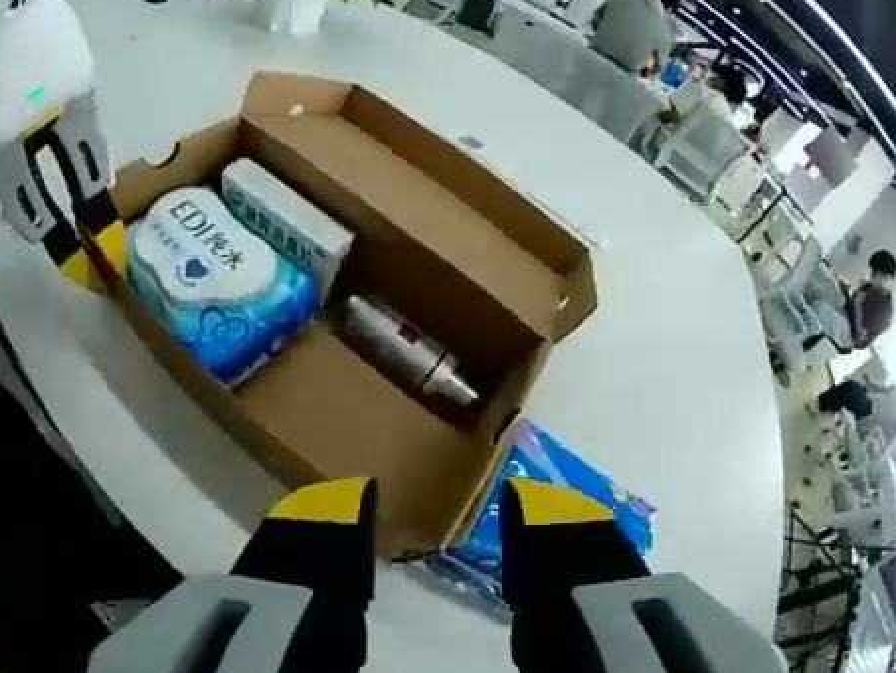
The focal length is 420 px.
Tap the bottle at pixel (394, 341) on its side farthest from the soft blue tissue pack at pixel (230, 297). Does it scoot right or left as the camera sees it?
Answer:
left
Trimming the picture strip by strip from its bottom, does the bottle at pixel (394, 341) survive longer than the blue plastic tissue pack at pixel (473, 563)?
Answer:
yes
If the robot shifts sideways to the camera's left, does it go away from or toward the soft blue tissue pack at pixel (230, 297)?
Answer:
toward
